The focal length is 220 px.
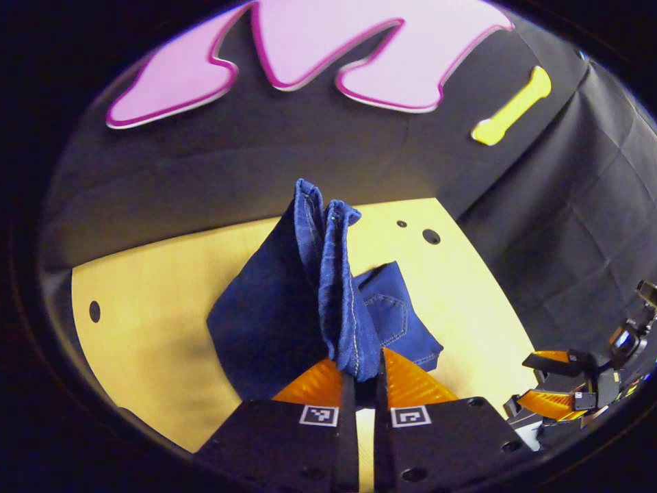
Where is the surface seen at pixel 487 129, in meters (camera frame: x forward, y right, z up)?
(0.315, 0.327, 0.299)

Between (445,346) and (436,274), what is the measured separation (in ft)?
0.61

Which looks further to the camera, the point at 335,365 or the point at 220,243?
the point at 220,243

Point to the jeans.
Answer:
(259, 322)

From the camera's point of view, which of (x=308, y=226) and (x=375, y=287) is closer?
(x=308, y=226)

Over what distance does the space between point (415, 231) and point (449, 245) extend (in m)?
0.11

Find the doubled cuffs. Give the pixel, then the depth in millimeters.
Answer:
[334,274], 121 millimeters

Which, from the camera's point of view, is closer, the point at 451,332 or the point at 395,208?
the point at 451,332

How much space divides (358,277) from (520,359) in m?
0.52

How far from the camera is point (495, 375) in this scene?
0.31m

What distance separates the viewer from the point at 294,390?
0.08 metres

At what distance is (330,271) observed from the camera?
121mm

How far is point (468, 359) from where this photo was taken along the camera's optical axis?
0.34 meters

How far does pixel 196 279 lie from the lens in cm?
36.2

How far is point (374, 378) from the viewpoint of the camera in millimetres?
95

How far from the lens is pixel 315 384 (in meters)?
0.09

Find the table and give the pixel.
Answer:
(135, 322)

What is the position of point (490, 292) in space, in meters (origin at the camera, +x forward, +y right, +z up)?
(0.445, 0.416, -0.136)

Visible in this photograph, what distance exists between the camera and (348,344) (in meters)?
0.10

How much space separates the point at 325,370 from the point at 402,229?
47.3 centimetres
